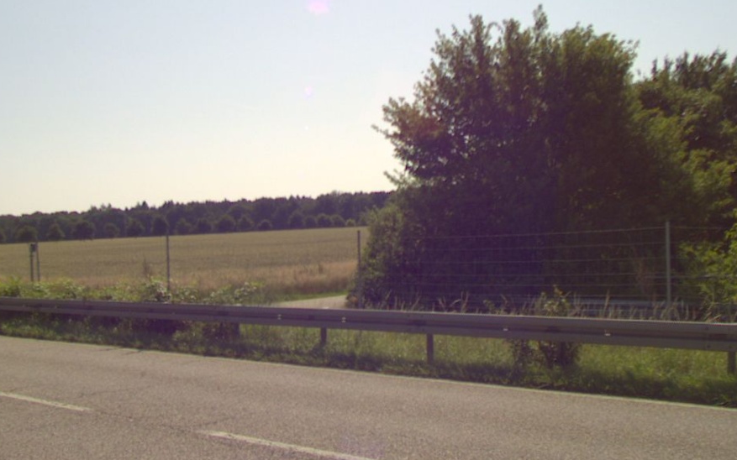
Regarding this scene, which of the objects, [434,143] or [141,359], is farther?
[434,143]

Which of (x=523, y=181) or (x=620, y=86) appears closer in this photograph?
(x=523, y=181)

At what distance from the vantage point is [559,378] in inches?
399

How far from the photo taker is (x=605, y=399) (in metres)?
9.29

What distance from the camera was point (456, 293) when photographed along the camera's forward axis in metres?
19.2

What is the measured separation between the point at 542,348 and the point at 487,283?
320 inches

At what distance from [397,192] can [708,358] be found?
14.7 meters

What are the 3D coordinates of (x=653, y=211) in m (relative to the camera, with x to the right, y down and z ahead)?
(5.99, -0.37, 18.52)

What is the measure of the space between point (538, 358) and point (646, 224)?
447 inches

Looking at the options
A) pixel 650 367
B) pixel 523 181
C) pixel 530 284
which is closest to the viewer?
pixel 650 367

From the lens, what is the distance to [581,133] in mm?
19043

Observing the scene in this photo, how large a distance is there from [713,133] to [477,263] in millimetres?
14301

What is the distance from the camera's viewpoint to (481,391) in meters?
9.92

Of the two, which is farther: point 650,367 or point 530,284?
point 530,284

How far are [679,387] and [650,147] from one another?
35.8 ft

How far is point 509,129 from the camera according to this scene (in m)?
19.4

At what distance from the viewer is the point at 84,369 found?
12.1 metres

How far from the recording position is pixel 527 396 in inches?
377

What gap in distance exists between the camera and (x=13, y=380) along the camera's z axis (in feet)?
36.0

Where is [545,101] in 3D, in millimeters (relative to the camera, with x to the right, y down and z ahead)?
(4022, -2864, 19887)

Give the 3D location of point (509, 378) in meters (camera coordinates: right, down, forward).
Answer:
(1.70, 1.76, 10.37)

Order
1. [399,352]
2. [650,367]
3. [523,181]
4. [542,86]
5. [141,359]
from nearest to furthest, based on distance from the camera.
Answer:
[650,367] < [399,352] < [141,359] < [523,181] < [542,86]

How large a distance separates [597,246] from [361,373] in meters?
9.74
